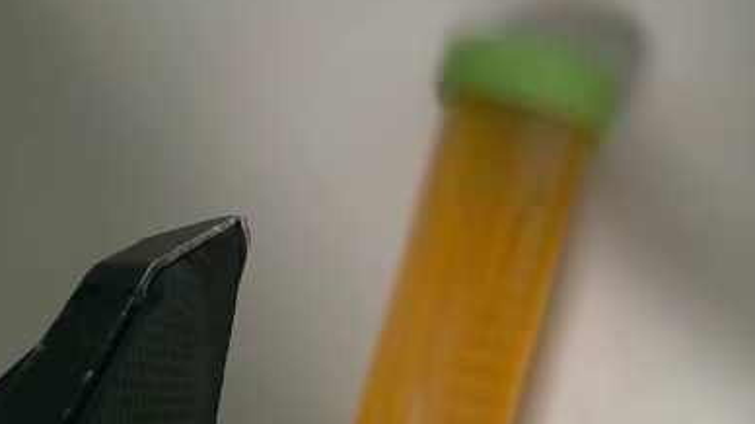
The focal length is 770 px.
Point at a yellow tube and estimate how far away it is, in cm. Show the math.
Pixel: (532, 106)
Endpoints: (384, 331), (525, 367)
Apparent span = √((525 - 384)² + (367 - 331)²) = 146 px
True span ≈ 3.0 cm
Depth = focal length · true span / apparent span = 770 · 3.0 / 146 = 15.8 cm
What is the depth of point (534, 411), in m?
0.15
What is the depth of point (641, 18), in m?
0.16
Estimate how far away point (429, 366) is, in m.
0.15
